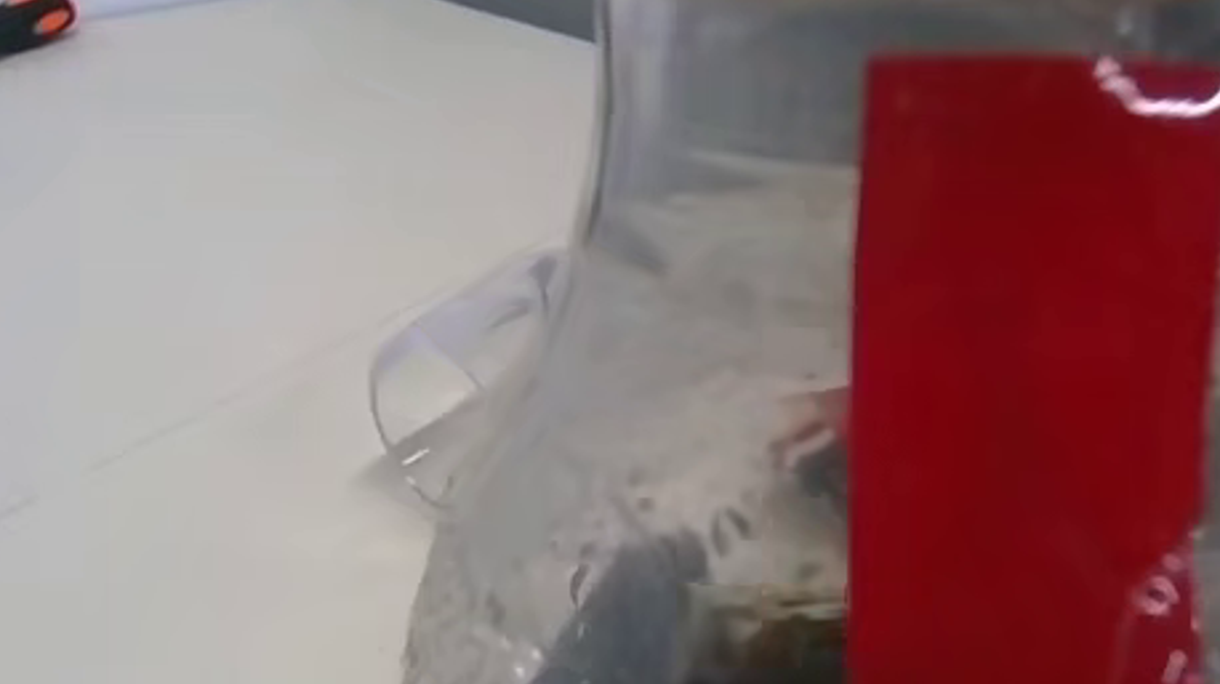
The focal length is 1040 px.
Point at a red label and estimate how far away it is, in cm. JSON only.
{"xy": [1042, 227], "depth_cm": 6.3}
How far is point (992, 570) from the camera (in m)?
0.068
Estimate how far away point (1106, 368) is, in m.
0.065
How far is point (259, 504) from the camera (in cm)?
30.5
